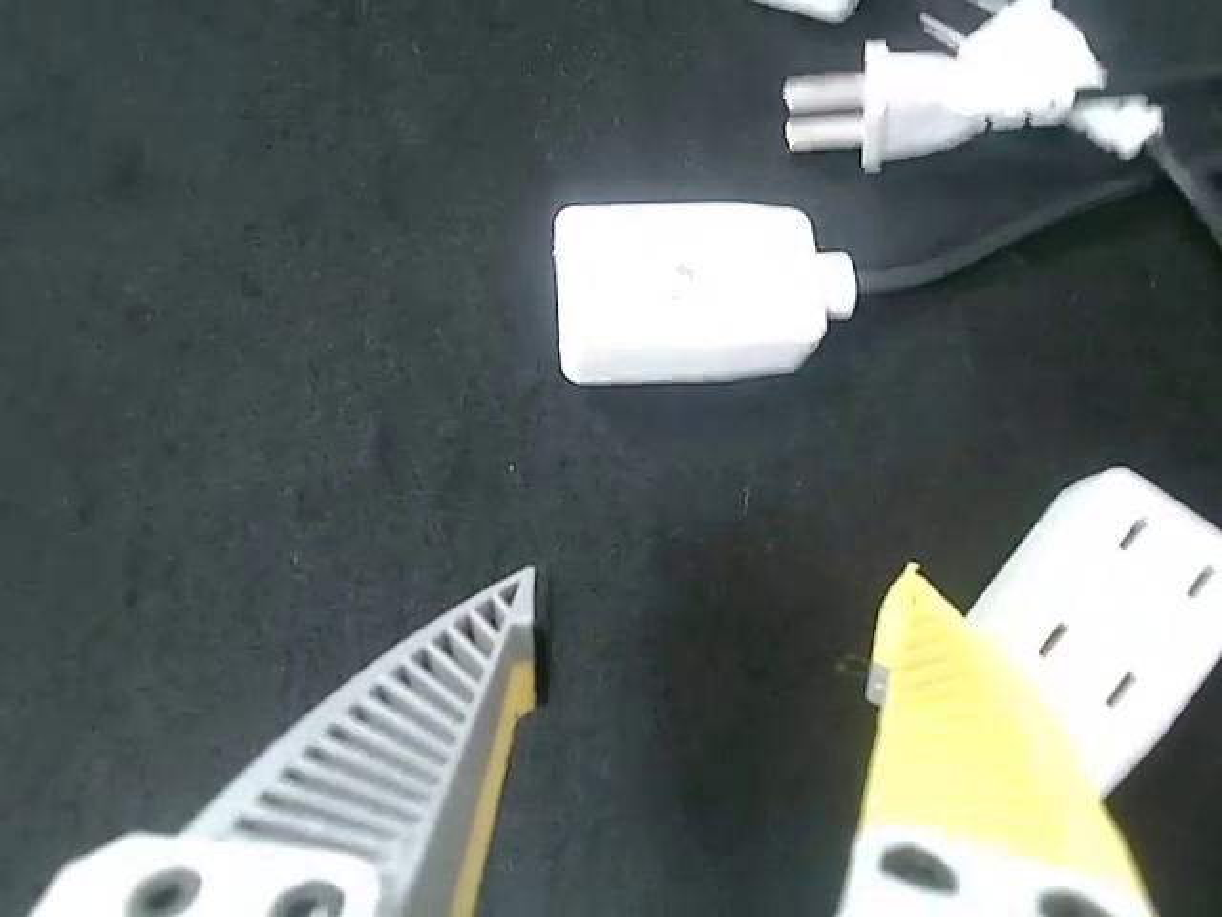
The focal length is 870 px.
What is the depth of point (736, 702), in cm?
15.7
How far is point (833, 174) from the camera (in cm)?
18.3
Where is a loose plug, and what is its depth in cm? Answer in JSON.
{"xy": [936, 98], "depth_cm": 17.0}
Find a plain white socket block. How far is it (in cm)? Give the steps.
Location: (686, 293)
Edges: (557, 295), (859, 288)
Apparent size = sqrt((859 - 557)^2 + (295 - 288)^2) = 302 px
True size ≈ 5.7 cm
Depth = focal length * true size / apparent size = 870 * 5.7 / 302 = 16.4 cm
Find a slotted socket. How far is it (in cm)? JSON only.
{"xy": [1129, 591], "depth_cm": 13.7}
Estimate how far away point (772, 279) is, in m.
0.159
